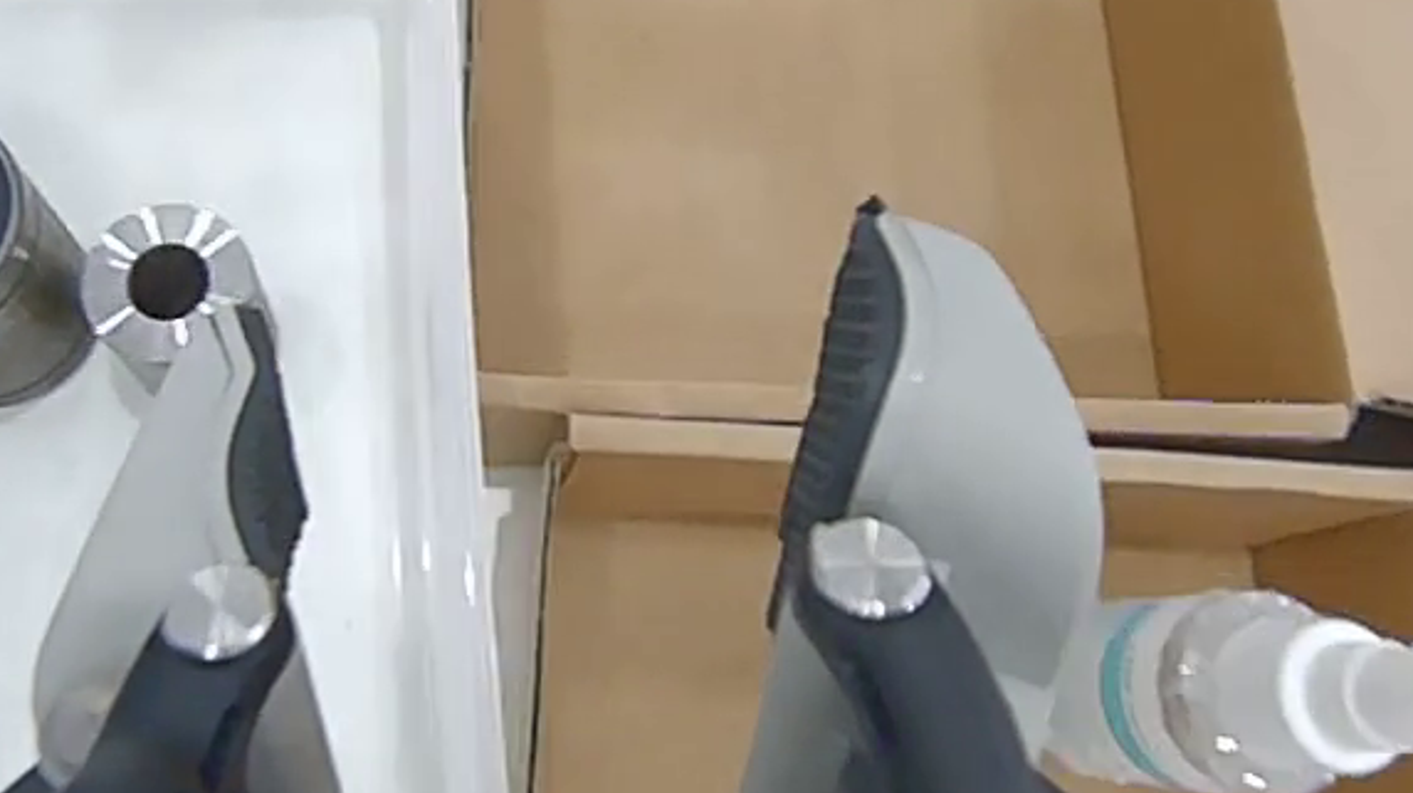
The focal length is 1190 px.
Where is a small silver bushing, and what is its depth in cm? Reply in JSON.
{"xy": [161, 272], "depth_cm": 27.3}
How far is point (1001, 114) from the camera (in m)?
0.364
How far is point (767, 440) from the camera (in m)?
0.255
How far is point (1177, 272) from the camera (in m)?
0.340
